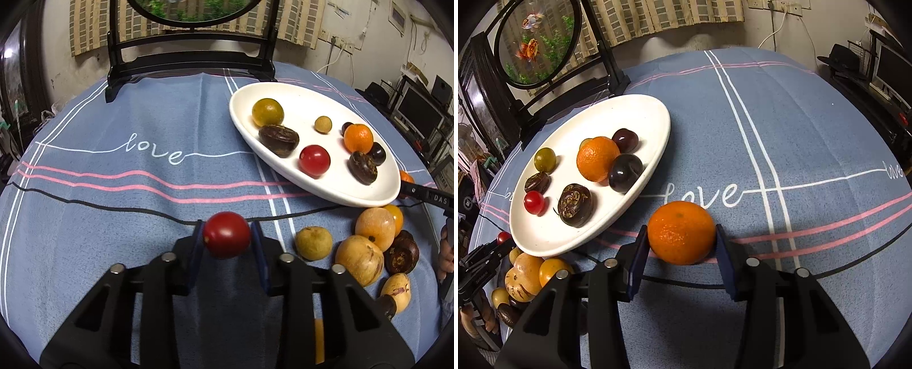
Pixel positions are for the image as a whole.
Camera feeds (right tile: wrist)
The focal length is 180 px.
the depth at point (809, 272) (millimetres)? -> 61
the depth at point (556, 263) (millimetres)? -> 103
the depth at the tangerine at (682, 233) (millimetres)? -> 99
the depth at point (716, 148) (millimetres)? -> 163
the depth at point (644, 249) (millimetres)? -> 99
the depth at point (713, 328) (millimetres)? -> 81
